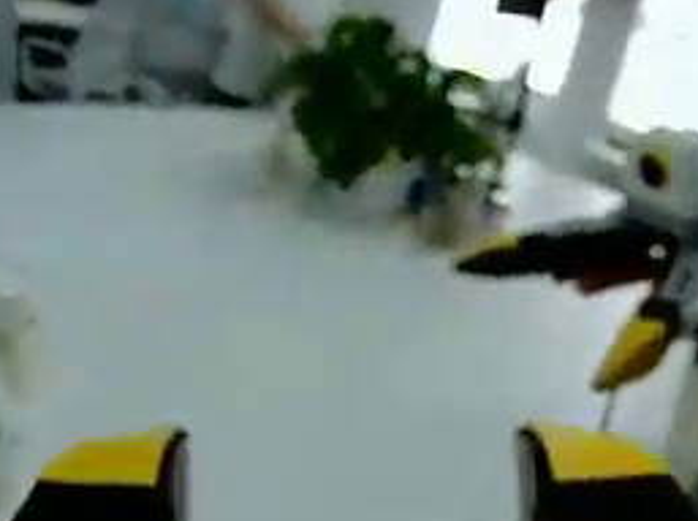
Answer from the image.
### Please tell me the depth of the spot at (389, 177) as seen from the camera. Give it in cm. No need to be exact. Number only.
91

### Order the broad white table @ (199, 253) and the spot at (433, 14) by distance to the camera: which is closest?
broad white table @ (199, 253)

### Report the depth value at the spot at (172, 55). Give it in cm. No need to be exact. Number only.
246

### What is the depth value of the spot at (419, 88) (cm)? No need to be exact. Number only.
83

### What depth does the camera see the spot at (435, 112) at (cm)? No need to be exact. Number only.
84

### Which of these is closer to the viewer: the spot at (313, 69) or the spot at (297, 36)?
spot at (313, 69)

